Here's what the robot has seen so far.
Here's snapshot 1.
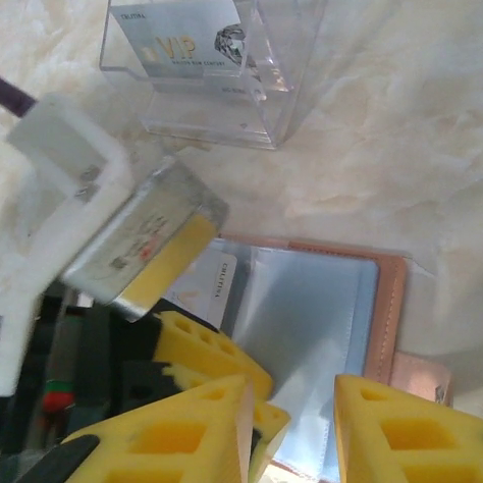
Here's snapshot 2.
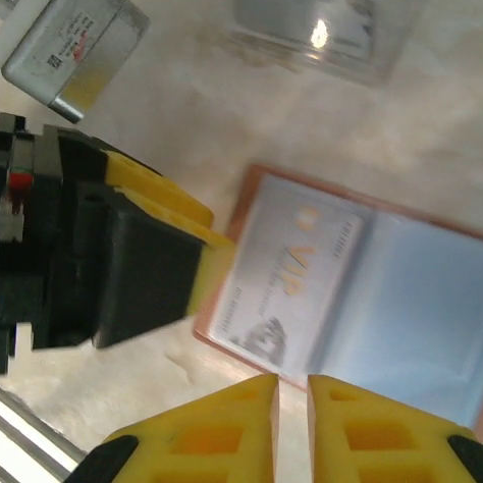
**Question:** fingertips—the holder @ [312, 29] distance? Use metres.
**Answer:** Roughly 0.186 metres.

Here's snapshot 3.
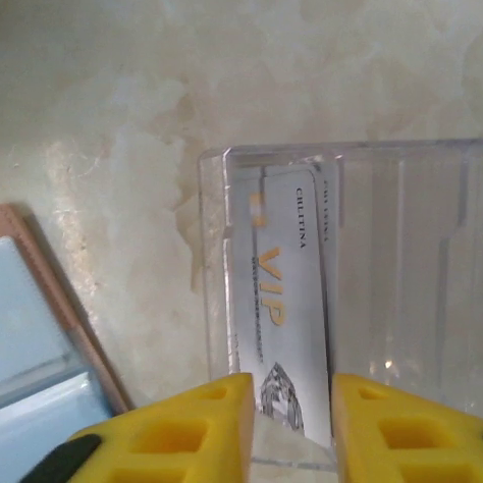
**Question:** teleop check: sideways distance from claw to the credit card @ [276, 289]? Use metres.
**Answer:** Close to 0.005 metres left.

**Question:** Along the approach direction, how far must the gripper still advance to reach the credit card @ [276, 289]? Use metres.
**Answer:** Still 0.045 metres.

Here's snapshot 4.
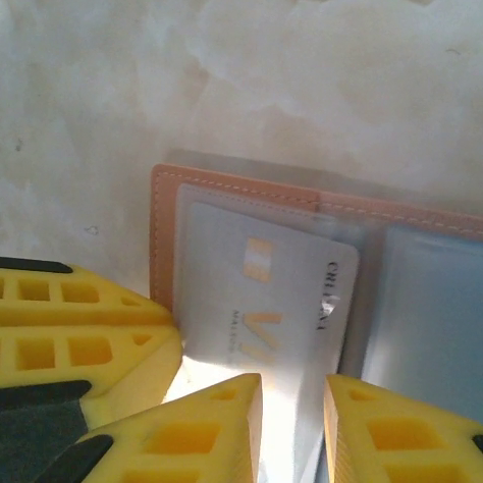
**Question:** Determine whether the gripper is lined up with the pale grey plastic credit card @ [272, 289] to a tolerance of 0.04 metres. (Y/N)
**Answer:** Y

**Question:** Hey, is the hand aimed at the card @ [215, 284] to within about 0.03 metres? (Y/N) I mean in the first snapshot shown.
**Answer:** N

